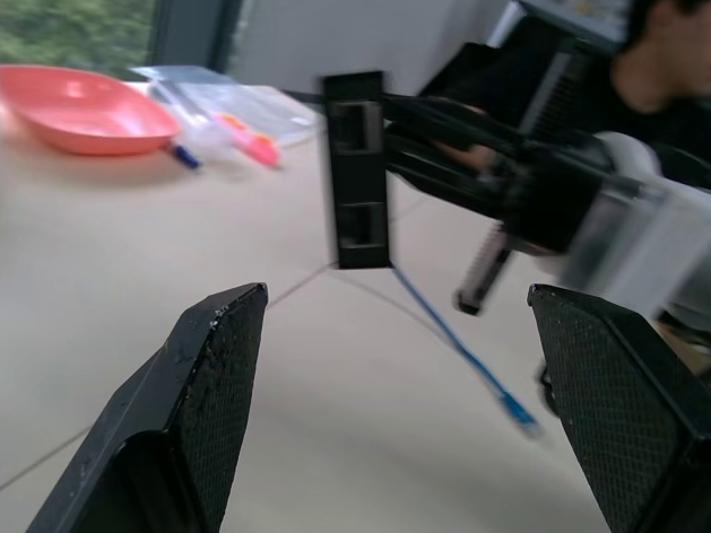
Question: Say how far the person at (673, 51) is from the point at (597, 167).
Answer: 92.5 cm

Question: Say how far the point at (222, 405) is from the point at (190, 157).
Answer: 43.1 cm

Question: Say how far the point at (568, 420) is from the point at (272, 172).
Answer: 46.5 cm

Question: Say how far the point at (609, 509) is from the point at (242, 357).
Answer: 6.6 cm

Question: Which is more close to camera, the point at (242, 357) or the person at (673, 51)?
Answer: The point at (242, 357)

